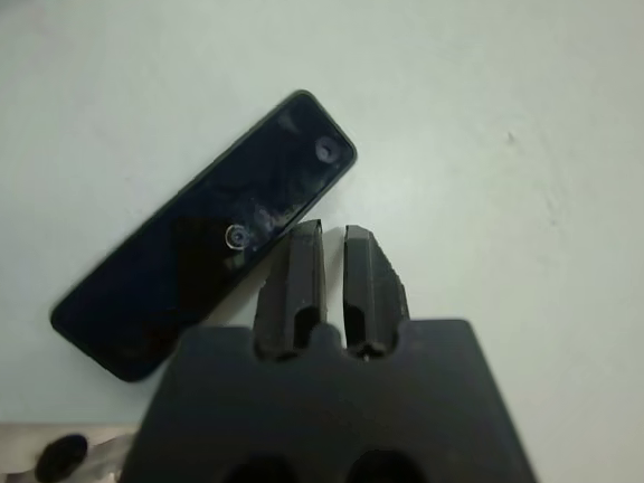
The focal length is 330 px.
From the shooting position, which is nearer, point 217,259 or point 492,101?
point 217,259

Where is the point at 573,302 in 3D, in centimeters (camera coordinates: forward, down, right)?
(17.0, 3.2, 13.3)

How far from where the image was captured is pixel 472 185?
0.15m

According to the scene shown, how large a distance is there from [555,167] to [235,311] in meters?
0.17

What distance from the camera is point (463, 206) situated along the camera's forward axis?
150mm

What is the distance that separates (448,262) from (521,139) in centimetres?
7.5

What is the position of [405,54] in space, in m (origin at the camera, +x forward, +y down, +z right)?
(0.144, -0.081, 0.036)

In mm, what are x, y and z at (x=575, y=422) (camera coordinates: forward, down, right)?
(168, 96, 135)

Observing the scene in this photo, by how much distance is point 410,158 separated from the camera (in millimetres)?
143

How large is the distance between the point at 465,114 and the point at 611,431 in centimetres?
19.5

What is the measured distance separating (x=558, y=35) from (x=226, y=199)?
0.19 metres

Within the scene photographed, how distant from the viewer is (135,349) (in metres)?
0.11

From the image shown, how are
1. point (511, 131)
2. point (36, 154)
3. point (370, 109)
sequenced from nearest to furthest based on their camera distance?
point (36, 154) < point (370, 109) < point (511, 131)

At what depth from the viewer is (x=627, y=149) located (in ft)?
0.62

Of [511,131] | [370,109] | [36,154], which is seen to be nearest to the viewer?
[36,154]

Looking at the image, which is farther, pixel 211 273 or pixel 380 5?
pixel 380 5

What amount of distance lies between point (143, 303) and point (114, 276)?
0.042ft

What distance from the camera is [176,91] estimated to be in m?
0.12

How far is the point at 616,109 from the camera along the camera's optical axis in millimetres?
186

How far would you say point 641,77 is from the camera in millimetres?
196

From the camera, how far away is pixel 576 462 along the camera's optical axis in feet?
0.55

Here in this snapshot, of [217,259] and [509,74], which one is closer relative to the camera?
[217,259]
